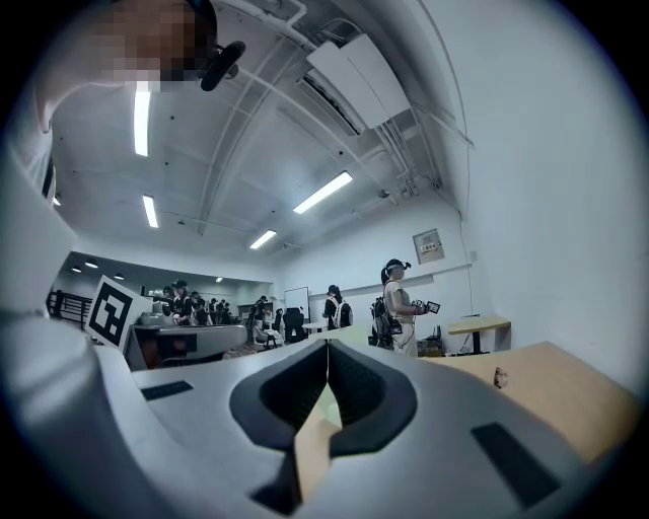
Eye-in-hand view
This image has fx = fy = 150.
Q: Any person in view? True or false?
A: true
